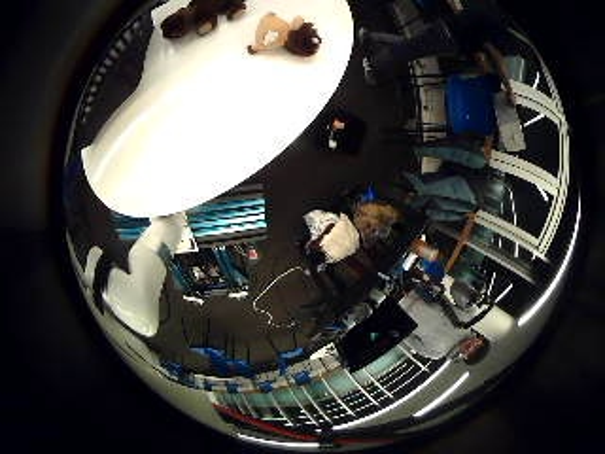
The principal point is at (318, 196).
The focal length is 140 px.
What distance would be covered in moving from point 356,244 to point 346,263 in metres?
0.324

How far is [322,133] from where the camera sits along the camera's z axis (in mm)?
1126

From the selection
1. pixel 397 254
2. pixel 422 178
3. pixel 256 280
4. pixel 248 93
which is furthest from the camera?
pixel 256 280

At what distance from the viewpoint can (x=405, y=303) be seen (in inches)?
27.29

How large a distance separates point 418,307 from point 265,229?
1.023m

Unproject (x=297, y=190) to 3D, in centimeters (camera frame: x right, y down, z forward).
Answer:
(-18.8, -1.8, 116.5)

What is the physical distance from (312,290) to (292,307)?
40.9 centimetres

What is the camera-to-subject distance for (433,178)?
932mm

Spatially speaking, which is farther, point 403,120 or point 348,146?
point 403,120

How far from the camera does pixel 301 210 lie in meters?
1.236

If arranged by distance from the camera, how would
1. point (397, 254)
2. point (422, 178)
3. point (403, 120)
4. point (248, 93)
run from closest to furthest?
point (248, 93) → point (397, 254) → point (422, 178) → point (403, 120)

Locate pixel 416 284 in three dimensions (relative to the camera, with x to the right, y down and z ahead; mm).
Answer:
(676, 650, 761)

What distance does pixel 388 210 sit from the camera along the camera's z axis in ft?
3.294

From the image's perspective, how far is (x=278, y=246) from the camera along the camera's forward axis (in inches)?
48.55

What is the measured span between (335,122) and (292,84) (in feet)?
3.026

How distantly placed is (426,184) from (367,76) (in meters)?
1.182

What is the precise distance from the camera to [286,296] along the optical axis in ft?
4.909

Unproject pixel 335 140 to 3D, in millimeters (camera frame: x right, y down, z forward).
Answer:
(128, -438, 1175)

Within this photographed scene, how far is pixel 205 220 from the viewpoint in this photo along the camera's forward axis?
1.090 feet

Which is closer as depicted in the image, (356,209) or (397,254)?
(397,254)

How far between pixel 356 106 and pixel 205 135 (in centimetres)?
132.5

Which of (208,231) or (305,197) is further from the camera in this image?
(305,197)

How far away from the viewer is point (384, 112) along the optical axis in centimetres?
138.5
